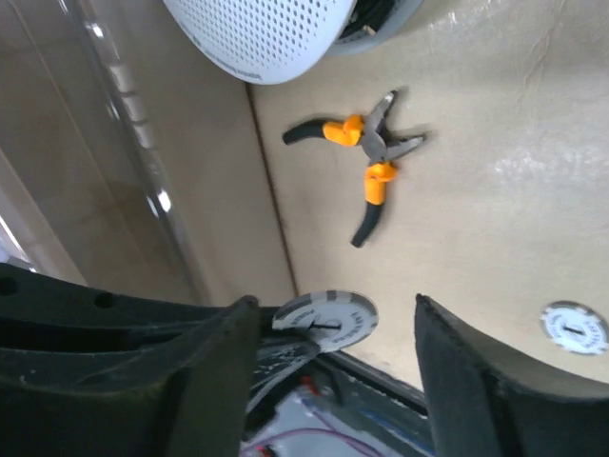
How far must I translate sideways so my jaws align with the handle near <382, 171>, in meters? 0.031 meters to the right
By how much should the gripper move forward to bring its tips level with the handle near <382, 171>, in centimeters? 14.3 centimeters
